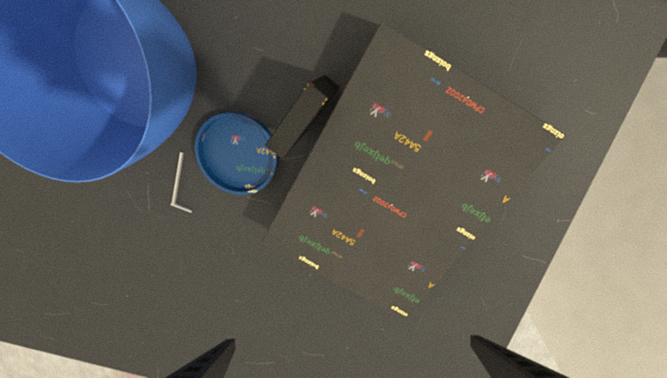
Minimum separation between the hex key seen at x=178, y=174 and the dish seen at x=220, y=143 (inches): 1
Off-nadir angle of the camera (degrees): 24
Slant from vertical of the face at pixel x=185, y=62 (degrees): 13
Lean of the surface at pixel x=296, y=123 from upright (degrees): 90
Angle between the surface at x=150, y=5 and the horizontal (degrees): 82
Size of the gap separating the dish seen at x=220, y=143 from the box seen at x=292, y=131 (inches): 1
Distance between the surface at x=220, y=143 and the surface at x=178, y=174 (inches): 3
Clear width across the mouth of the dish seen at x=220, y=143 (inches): 4
